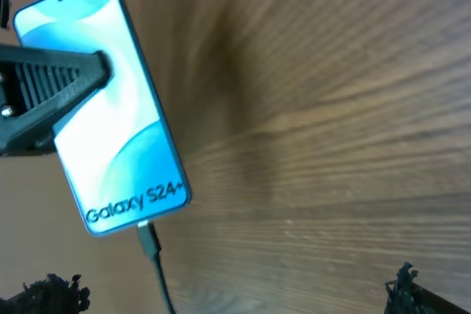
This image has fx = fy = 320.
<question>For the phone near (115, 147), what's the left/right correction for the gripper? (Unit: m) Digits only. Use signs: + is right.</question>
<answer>-0.076</answer>
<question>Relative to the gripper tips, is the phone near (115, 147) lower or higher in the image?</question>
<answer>higher</answer>
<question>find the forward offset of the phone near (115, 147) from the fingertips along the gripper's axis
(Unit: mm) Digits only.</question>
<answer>119</answer>
